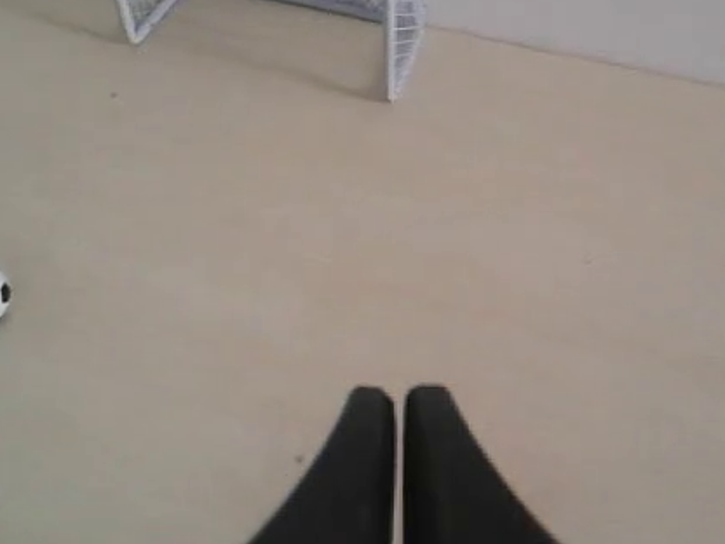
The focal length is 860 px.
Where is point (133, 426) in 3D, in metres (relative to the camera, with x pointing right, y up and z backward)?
(-0.114, -0.076, -0.444)

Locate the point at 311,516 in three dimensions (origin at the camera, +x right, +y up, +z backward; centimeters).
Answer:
(-0.5, -2.3, -8.4)

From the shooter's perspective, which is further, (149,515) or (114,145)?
(114,145)

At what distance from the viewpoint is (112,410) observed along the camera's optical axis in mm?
450

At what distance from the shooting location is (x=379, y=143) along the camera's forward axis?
1.833ft

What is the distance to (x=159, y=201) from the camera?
532 mm

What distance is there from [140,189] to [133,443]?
17.0 centimetres

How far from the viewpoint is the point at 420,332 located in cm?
47.3

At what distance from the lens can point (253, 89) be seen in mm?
592

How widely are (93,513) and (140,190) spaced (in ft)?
0.658

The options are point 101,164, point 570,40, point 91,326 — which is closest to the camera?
point 91,326

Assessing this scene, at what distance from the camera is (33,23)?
0.636m

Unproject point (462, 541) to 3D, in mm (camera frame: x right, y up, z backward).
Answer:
(9, -24, -79)

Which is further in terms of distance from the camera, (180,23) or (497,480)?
(180,23)

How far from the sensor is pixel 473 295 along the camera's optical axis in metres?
0.486

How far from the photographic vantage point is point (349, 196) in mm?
532

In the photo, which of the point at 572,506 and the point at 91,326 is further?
the point at 91,326

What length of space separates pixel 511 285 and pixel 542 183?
0.083 meters

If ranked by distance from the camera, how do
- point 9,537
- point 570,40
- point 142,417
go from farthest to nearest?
point 570,40 > point 142,417 > point 9,537

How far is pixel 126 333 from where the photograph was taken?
0.476 m

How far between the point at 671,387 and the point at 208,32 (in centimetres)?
40.5

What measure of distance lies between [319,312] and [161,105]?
20.2 centimetres

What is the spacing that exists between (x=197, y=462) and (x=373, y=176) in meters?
0.207
